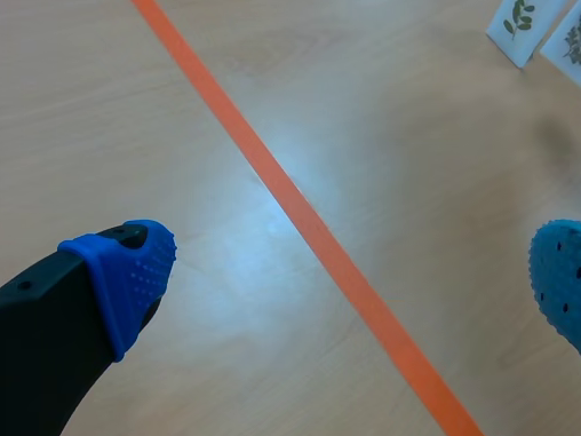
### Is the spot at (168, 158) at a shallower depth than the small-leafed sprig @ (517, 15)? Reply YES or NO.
YES.

